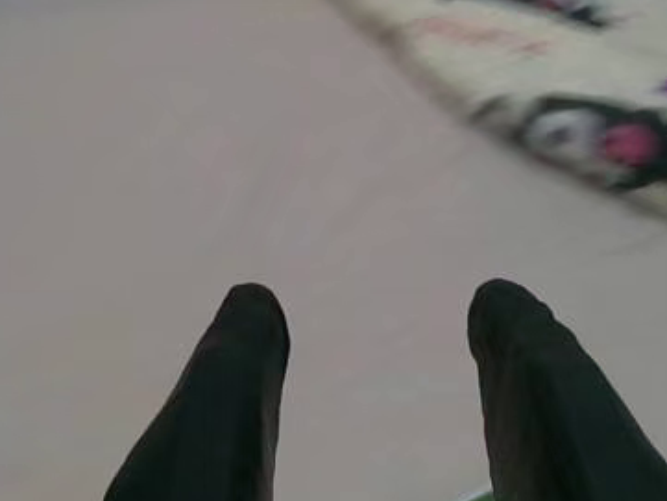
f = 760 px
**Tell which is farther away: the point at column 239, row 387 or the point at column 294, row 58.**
The point at column 294, row 58.

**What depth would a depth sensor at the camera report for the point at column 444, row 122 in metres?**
0.799 m.

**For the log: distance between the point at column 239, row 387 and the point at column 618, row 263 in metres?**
0.641 m.

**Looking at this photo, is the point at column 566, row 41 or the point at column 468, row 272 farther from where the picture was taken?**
The point at column 566, row 41.

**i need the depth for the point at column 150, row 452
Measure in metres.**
0.070 m.

